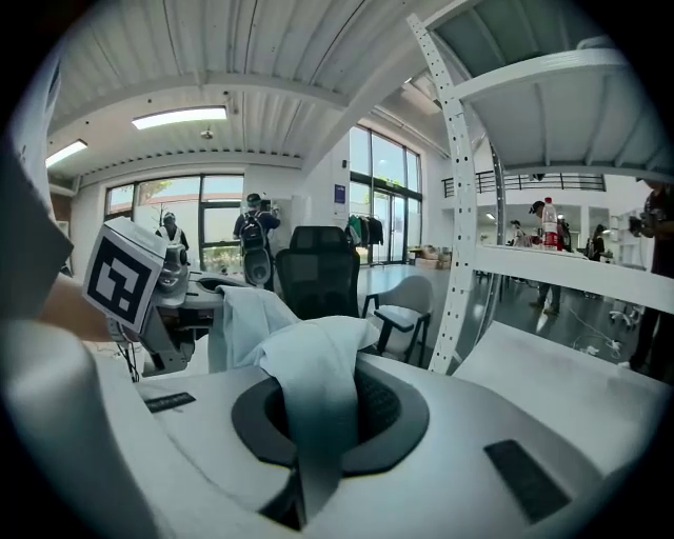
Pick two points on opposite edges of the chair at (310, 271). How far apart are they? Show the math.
True size ~ 49.0 cm
Opposite edges: (278, 274), (359, 269)
Size in pixels = sqrt((359 - 278)**2 + (274 - 269)**2) = 81 px
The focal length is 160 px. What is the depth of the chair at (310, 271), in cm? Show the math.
Distance = focal length * true size / size in pixels = 160 * 49.0 / 81 = 96.8 cm
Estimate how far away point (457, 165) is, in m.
0.269
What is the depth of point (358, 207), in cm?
419.3
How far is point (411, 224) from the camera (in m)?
5.182
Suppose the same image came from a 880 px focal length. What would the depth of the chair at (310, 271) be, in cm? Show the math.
Distance = focal length * true size / size in pixels = 880 * 49.0 / 81 = 532.3 cm
